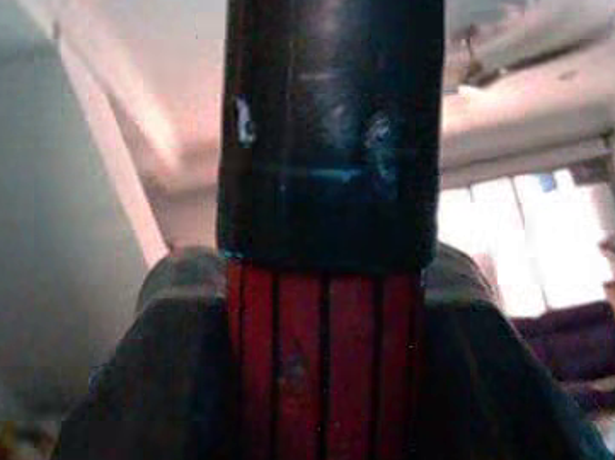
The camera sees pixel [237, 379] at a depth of 0.067 m.
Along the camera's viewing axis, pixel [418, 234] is 0.066 m out.
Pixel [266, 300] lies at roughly 0.066 m from the camera.
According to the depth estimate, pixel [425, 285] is 0.069 m from the camera.
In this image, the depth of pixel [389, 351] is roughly 0.065 m.
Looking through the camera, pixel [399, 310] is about 0.065 m away.
